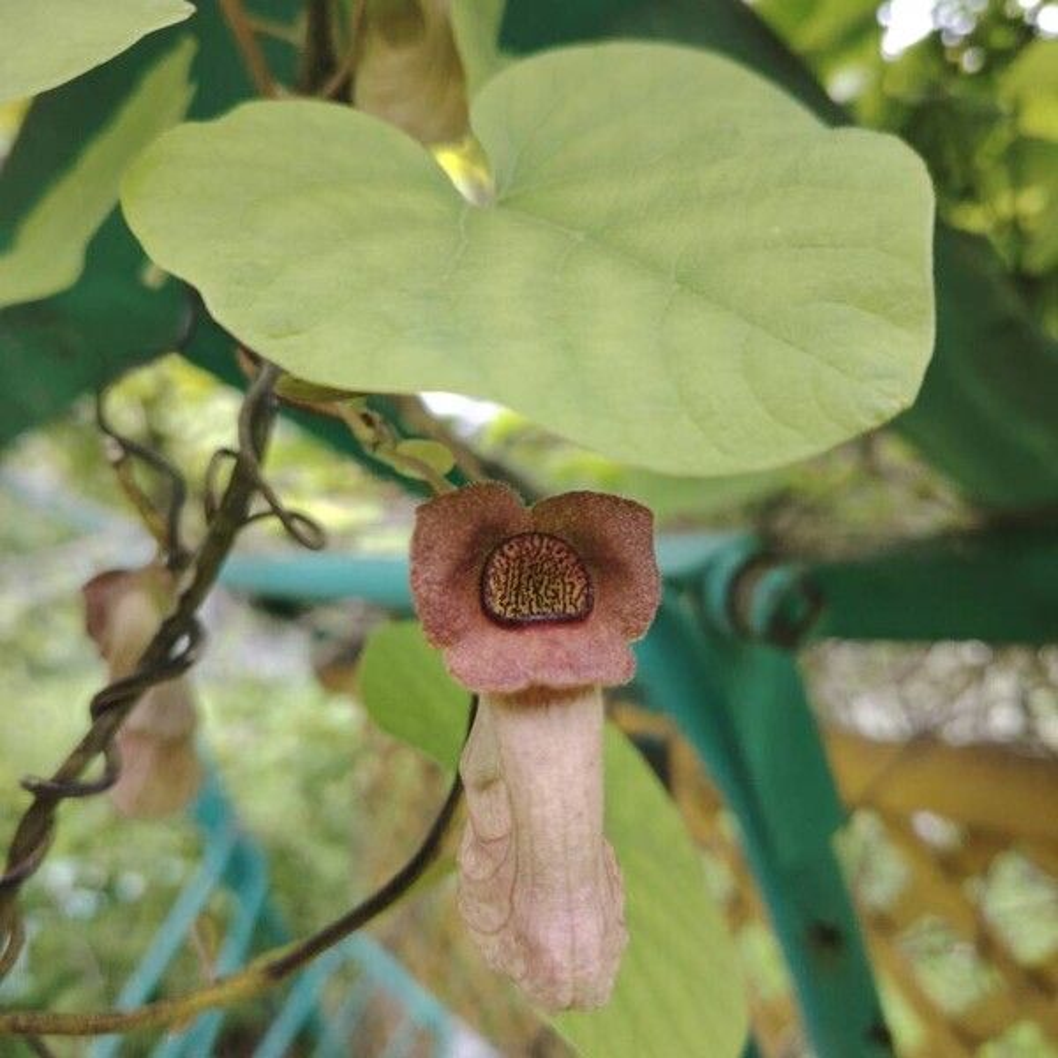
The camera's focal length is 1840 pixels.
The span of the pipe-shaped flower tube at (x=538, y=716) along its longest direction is 5.2 centimetres.
